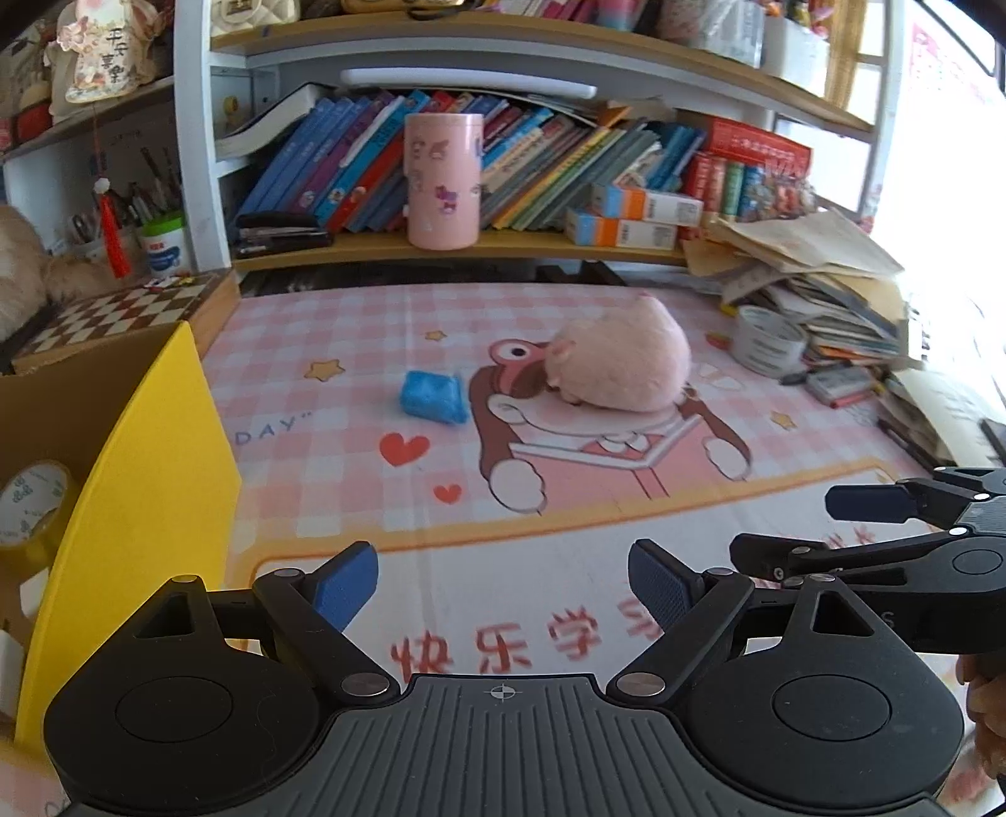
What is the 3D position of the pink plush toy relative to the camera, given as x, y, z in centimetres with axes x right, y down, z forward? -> (8.0, -4.7, 31.8)
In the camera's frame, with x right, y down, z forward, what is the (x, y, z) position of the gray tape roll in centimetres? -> (25.8, -9.0, 40.2)
